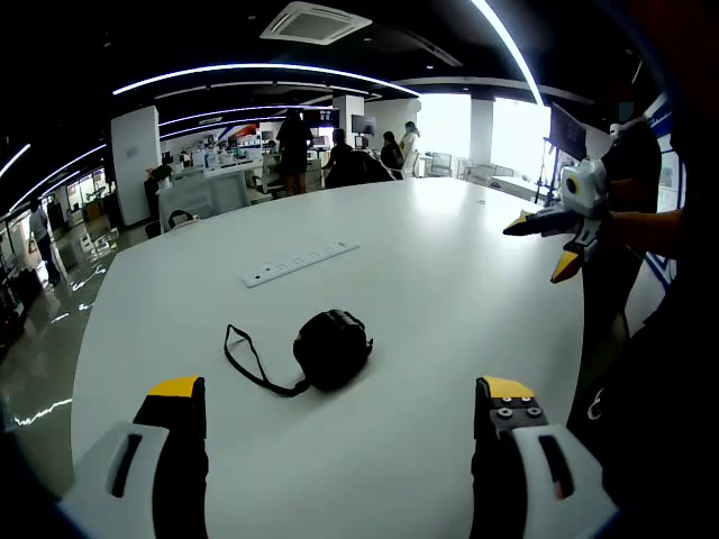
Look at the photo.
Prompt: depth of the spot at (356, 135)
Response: Its depth is about 3927 millimetres.

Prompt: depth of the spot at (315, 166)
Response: Its depth is about 3304 millimetres.

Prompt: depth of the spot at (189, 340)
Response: Its depth is about 314 millimetres.

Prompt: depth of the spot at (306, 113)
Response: Its depth is about 3089 millimetres.

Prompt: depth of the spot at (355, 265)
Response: Its depth is about 520 millimetres.

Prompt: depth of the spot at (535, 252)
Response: Its depth is about 612 millimetres.

